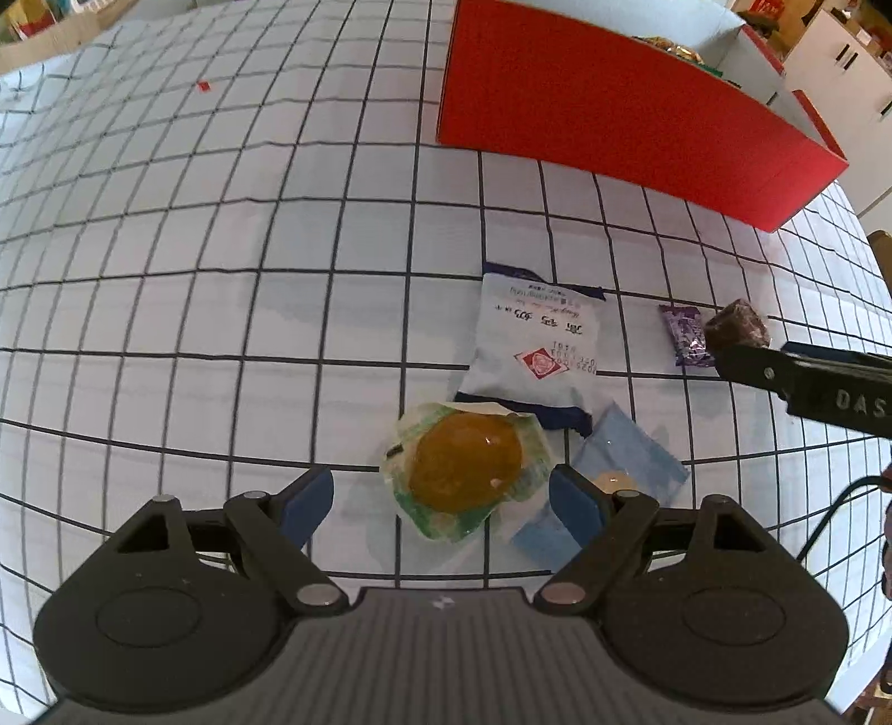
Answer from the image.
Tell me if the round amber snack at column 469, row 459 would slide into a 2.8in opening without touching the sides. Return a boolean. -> true
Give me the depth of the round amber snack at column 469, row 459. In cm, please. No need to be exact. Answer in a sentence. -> The round amber snack at column 469, row 459 lies at roughly 15cm from the camera.
